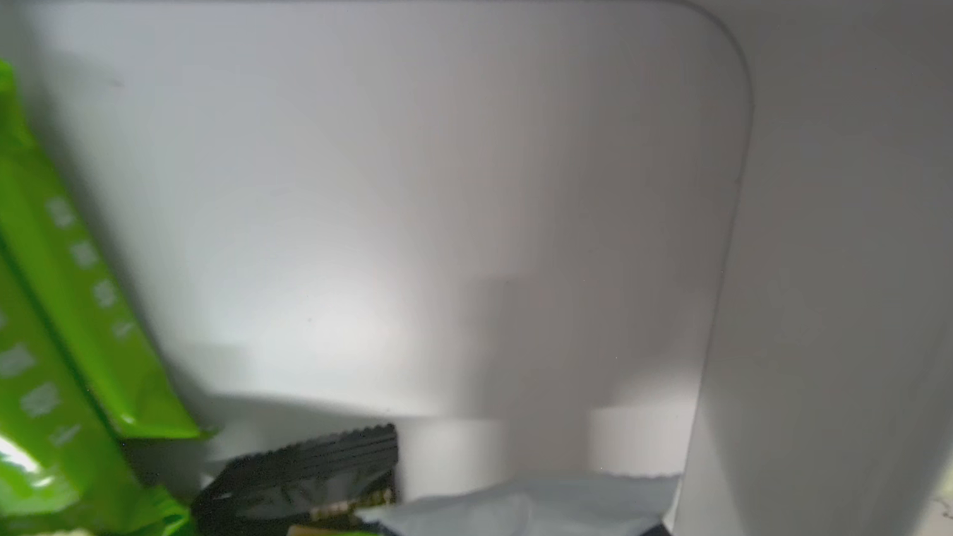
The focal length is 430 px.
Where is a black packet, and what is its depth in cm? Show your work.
Pixel: (309, 483)
Edge pixels: (191, 509), (395, 472)
Apparent size = sqrt((395 - 191)^2 + (509 - 472)^2) = 207 px
Real size: about 5.0 cm
Depth = focal length * real size / apparent size = 430 * 5.0 / 207 = 10.4 cm
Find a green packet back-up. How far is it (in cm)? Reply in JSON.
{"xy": [27, 217], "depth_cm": 7.6}
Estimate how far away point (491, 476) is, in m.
0.118
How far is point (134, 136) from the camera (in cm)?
7.8
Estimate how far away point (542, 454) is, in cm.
11.7
